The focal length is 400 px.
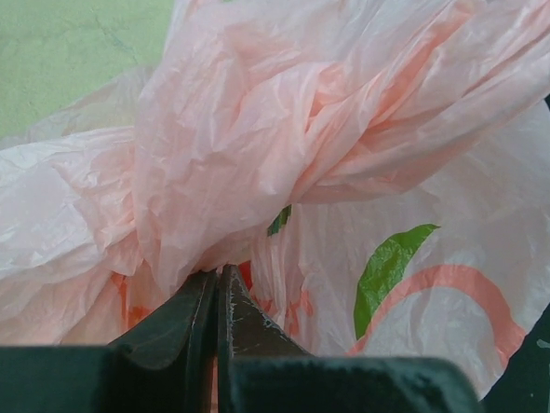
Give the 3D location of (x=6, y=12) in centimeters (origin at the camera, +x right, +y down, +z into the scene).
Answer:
(-18.9, -13.6, 26.3)

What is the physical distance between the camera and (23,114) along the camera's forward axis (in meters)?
0.25

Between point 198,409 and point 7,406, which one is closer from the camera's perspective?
point 7,406

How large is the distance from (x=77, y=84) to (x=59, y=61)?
0.02 m

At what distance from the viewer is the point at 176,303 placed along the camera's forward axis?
0.329 ft

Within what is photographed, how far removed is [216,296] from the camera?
11.4 cm

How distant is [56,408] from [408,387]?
0.03 meters

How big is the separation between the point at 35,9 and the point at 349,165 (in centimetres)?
27.2

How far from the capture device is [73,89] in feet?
0.85

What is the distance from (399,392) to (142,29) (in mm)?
308

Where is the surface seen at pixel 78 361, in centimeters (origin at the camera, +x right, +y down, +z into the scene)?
(-1.6, 1.3, 3.2)

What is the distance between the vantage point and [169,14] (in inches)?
11.44

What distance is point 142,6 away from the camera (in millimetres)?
288

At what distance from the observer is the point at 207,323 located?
3.92 inches

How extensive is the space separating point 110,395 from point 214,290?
8.2 cm

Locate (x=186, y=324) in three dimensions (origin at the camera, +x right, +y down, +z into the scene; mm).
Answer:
(-20, 26, 86)

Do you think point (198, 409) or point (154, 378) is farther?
point (198, 409)

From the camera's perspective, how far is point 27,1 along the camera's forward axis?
269mm

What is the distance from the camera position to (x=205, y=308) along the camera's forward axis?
0.10 metres
